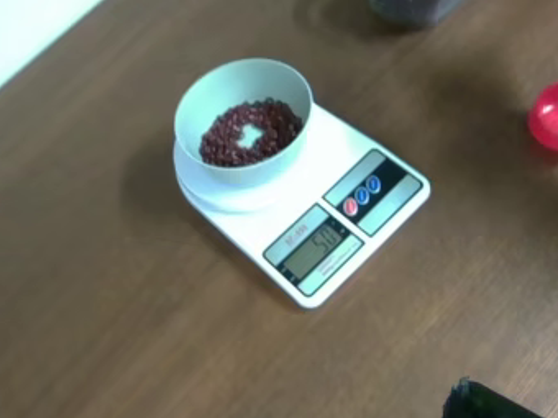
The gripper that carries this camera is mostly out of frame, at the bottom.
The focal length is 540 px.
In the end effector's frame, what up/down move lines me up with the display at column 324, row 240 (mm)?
down 142
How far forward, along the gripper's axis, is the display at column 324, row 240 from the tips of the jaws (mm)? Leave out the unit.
323
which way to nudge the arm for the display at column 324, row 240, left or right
right
